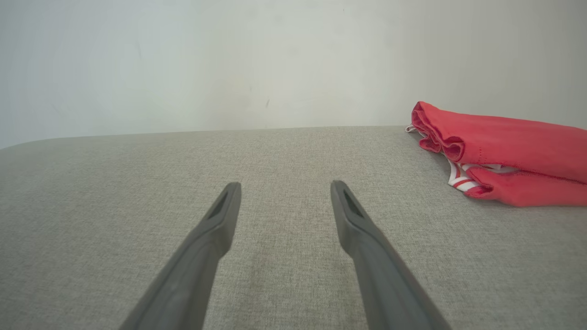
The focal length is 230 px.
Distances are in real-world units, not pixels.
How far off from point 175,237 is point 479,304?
7.78 inches

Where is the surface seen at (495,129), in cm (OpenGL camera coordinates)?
(20.8, 5.4, -22.3)

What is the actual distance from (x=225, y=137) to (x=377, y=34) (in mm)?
336

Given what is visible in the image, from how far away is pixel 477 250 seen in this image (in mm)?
143

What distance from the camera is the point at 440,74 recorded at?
0.426 metres

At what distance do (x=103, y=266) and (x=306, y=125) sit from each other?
1.446 ft

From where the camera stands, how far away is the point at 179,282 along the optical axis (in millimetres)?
60

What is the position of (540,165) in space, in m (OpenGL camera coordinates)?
(0.206, 0.013, -0.176)

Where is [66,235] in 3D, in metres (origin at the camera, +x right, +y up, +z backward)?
(-0.184, -0.044, -0.171)

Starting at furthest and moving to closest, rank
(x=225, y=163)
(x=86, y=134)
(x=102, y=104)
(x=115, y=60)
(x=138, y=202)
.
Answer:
(x=86, y=134) → (x=102, y=104) → (x=115, y=60) → (x=225, y=163) → (x=138, y=202)

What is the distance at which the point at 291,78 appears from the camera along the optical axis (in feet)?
1.516

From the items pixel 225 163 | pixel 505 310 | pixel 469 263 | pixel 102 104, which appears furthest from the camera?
pixel 102 104

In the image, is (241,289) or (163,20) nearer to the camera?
(241,289)

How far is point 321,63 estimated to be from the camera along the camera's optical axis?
1.444 feet

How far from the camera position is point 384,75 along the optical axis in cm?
44.0

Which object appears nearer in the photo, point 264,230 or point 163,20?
point 264,230

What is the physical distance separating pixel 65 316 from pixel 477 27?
63.6 centimetres

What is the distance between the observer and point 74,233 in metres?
0.172

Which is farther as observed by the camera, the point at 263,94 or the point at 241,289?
the point at 263,94

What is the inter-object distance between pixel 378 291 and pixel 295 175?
16.6 cm

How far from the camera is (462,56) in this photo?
40.5 centimetres

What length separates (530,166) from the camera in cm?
17.6

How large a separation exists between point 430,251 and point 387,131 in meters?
0.220
